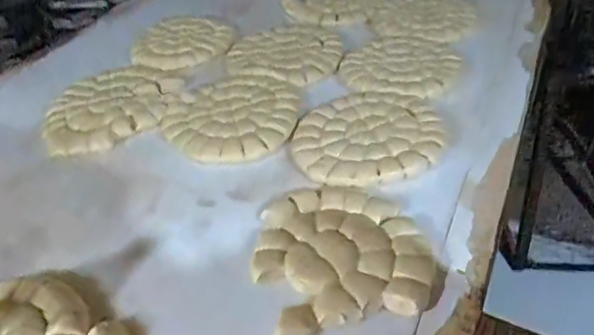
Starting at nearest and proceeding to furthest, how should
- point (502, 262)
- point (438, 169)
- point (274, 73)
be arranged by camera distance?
point (438, 169) → point (274, 73) → point (502, 262)

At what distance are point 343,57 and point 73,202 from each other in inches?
24.61

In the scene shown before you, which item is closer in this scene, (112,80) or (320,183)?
(320,183)

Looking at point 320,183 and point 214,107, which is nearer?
point 320,183

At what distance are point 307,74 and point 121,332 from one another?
67.9 centimetres

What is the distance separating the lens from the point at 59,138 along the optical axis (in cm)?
100.2

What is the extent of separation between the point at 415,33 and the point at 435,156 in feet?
1.57

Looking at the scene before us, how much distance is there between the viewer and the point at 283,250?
70.9 centimetres

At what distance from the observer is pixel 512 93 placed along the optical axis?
1.10m

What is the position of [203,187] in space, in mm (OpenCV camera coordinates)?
(-149, 32, 802)

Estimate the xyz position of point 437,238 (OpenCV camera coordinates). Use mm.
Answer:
(198, 100, 712)

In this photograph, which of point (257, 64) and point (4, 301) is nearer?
point (4, 301)

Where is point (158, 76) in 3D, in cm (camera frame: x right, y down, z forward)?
(-32.1, -21.1, 116.7)

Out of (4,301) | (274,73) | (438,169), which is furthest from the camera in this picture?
(274,73)

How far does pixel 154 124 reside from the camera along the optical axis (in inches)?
39.51

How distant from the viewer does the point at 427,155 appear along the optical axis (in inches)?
33.47

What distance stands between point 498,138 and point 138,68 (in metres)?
0.88

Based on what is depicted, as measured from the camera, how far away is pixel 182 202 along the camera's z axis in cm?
80.1

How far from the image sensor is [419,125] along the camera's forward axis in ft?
2.97

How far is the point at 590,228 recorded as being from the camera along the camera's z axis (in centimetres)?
181.9

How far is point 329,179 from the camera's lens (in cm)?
84.1

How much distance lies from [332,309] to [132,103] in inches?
25.89

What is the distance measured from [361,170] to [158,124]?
424mm
